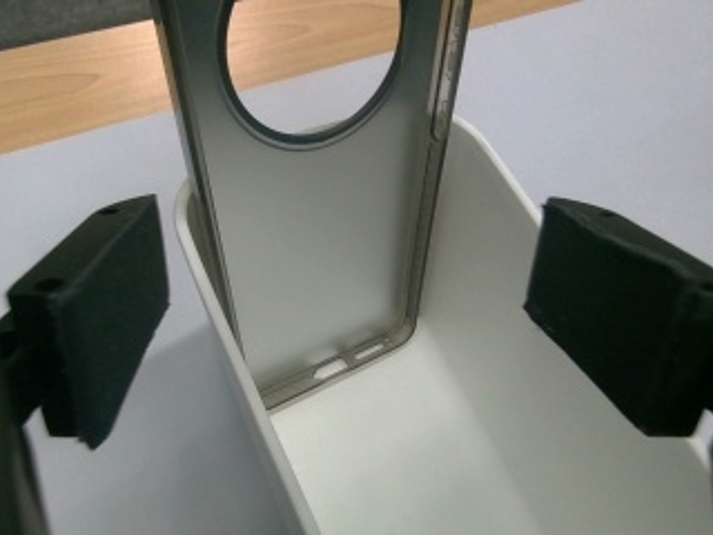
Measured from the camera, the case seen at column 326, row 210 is 15.1 centimeters away.
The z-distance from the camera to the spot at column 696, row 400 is 8.3 centimeters.
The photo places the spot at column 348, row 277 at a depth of 17.7 centimeters.
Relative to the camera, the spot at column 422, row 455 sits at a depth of 19.6 centimeters.
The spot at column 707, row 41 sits 37.5 centimeters from the camera.
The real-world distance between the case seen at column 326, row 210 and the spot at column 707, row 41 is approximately 37.9 centimeters.
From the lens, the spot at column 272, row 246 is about 14.8 centimeters away.
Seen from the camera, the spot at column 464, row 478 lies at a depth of 19.6 centimeters.
